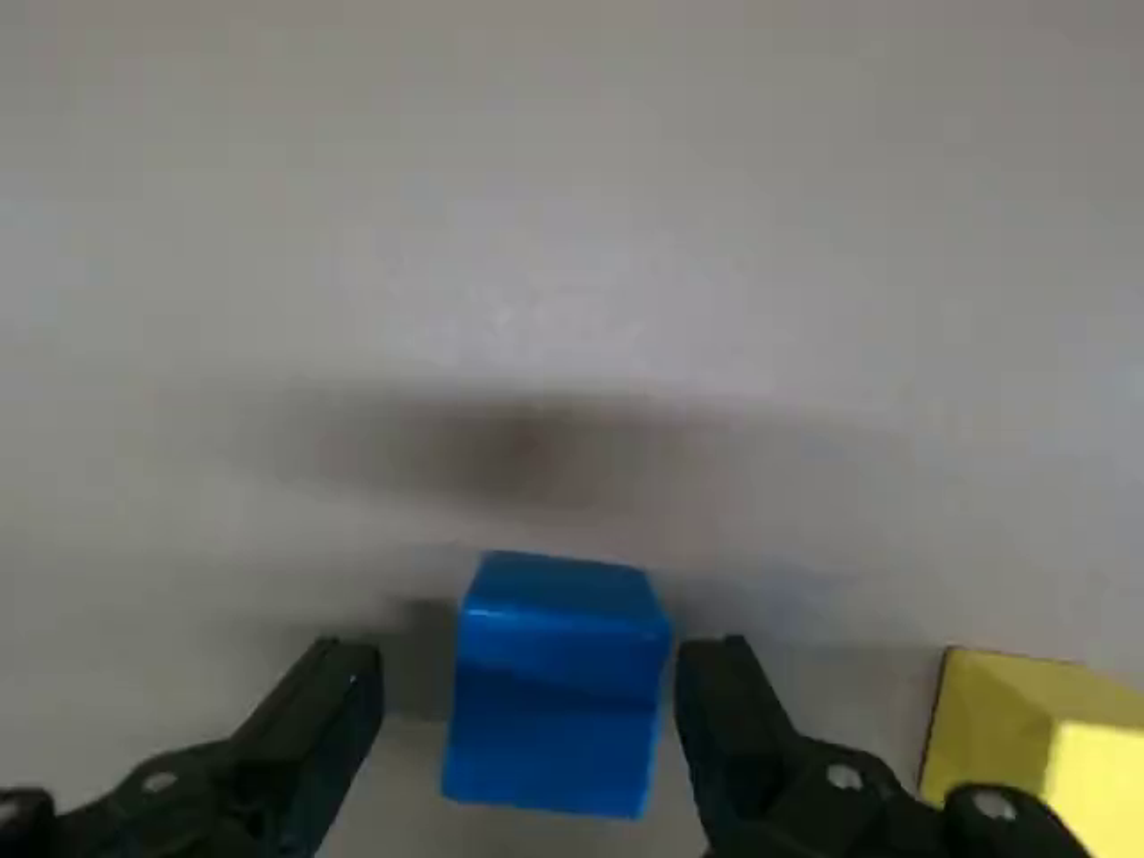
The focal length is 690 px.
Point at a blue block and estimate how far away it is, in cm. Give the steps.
Position in the image: (556, 683)
Opposite edges: (543, 811), (572, 560)
Span in the image = √((572 − 543)² + (811 − 560)²) = 253 px
Real span ≈ 6.3 cm
Depth = focal length × real span / span in the image = 690 × 6.3 / 253 = 17.2 cm
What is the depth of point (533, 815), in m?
0.210
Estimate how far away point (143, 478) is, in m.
0.197
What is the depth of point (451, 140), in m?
0.192
